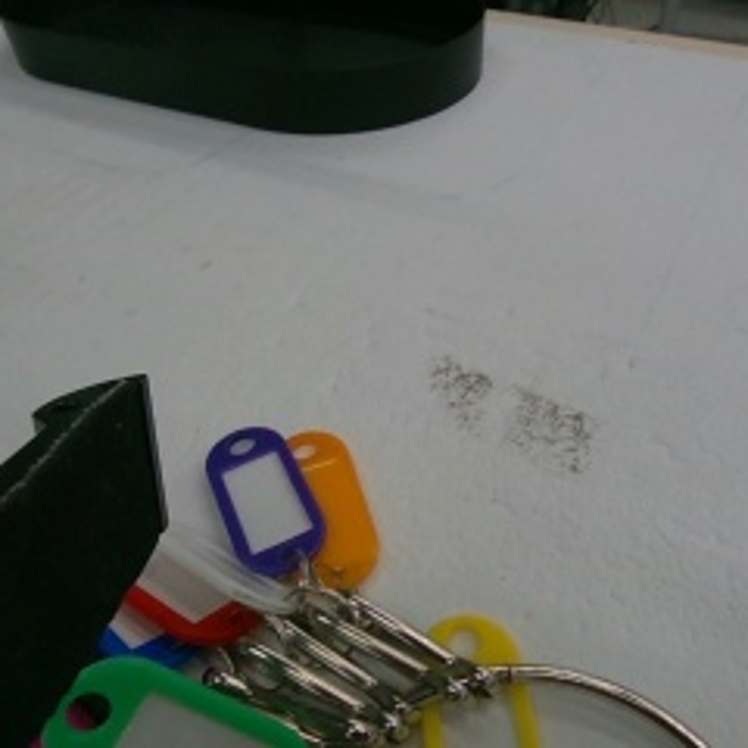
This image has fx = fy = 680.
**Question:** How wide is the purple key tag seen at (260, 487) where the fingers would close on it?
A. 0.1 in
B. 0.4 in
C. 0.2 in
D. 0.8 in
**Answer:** D

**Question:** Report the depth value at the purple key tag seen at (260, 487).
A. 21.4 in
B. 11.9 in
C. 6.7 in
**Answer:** C

